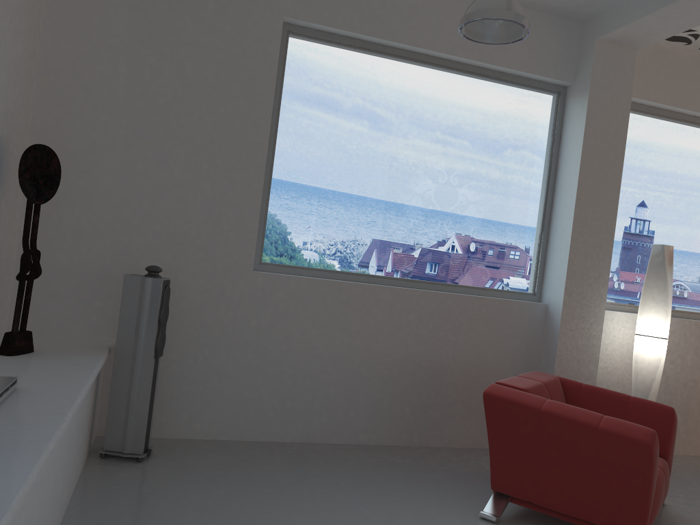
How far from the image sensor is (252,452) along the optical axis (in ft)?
13.3

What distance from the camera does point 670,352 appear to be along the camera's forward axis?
17.4 ft

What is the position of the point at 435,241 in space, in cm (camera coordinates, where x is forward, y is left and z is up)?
(478, -67, 16)

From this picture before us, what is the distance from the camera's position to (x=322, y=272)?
4.51 meters

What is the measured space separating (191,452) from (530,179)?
10.9 feet

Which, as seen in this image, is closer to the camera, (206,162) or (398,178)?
(206,162)

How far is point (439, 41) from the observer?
15.0 feet

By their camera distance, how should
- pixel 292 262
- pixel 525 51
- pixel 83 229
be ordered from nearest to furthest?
pixel 83 229
pixel 292 262
pixel 525 51

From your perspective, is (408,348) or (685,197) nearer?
(408,348)

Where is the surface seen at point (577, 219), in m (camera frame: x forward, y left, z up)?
(4.75, -1.78, 0.34)

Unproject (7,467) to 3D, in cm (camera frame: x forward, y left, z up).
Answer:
(176, 99, -60)

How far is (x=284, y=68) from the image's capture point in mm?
4380

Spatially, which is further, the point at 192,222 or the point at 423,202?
the point at 423,202

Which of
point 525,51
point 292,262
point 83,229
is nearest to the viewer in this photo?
point 83,229

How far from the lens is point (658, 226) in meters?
5.36

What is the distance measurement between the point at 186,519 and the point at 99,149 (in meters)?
2.38

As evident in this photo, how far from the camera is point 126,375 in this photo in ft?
12.0

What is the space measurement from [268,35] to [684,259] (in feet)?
13.4

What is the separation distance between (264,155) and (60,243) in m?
1.45

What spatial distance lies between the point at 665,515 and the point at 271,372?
2.73 m

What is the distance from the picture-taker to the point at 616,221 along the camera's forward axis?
4.85 m

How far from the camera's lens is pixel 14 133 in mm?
3484

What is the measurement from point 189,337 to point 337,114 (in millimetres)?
1940
